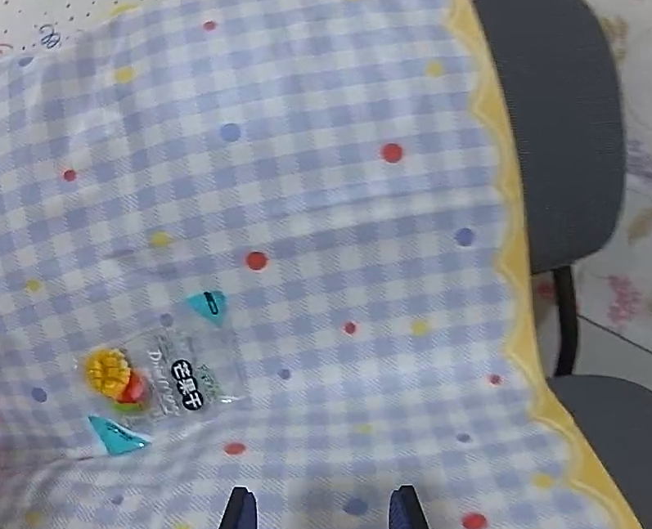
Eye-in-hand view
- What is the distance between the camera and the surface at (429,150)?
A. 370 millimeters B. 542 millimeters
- A.
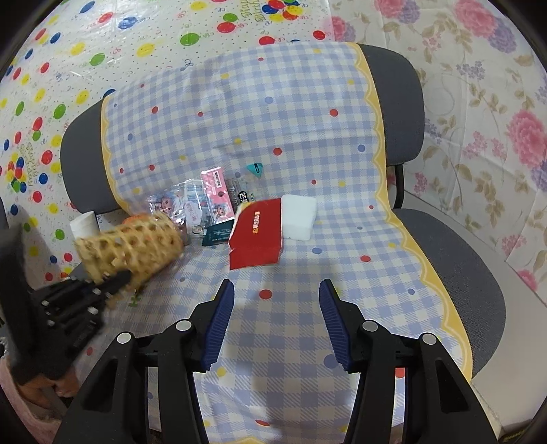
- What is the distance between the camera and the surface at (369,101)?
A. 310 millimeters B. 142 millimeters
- A.
